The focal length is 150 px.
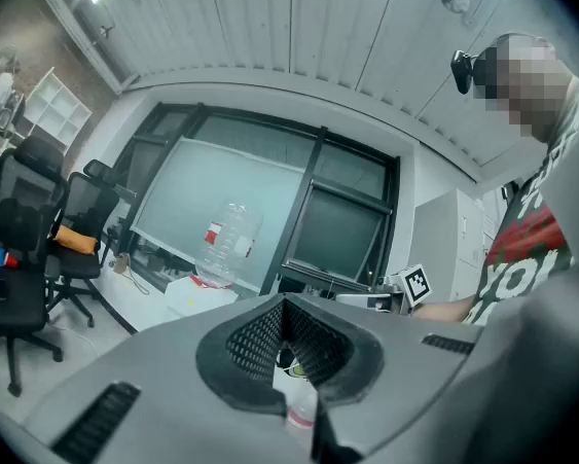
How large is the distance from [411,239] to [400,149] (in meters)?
1.052

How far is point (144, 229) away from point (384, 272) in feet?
7.976

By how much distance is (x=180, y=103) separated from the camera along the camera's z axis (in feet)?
4.974

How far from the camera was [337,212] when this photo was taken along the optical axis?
4.827ft

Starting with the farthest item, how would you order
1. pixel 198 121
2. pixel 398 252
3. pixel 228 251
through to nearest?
pixel 198 121
pixel 398 252
pixel 228 251

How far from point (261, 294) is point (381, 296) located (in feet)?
3.478

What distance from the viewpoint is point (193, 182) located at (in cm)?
140.5

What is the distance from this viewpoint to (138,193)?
1244 millimetres

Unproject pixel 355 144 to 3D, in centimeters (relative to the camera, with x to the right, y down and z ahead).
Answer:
(76.2, -98.4, 155.4)

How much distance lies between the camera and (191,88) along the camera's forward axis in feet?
4.206

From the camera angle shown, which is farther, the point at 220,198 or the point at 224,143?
the point at 224,143

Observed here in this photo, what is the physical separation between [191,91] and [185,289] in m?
2.315

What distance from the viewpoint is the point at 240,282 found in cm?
127.9

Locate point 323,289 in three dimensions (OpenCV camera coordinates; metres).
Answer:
(0.282, 0.478, 1.248)

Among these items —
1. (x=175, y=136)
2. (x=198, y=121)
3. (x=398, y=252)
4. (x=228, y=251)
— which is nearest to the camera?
(x=228, y=251)

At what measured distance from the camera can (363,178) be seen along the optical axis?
5.357 feet

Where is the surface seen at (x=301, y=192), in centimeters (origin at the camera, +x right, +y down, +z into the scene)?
(11.1, -34.6, 134.6)

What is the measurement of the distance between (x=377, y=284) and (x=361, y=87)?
1.827 m

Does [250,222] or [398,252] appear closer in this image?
[250,222]

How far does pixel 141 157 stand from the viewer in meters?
1.475

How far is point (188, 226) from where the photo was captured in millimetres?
1338

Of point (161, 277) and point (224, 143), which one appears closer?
point (161, 277)

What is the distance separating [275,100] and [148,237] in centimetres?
200.3
